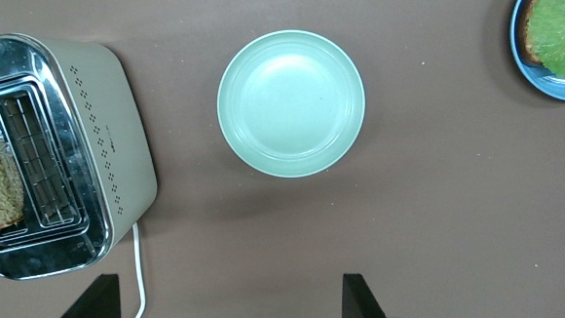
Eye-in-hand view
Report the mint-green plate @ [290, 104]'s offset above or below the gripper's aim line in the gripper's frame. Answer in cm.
7.7 centimeters up.

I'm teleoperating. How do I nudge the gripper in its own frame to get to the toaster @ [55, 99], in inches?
7.2 inches to the left; 3.2 inches up; 8.1 inches forward.

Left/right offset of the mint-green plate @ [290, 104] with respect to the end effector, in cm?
5.7 centimeters to the right.

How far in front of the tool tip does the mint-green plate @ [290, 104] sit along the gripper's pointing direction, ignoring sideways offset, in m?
About 0.371 meters.

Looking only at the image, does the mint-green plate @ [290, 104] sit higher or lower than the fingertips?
Higher.

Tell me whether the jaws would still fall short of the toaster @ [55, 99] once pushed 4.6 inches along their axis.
Yes.

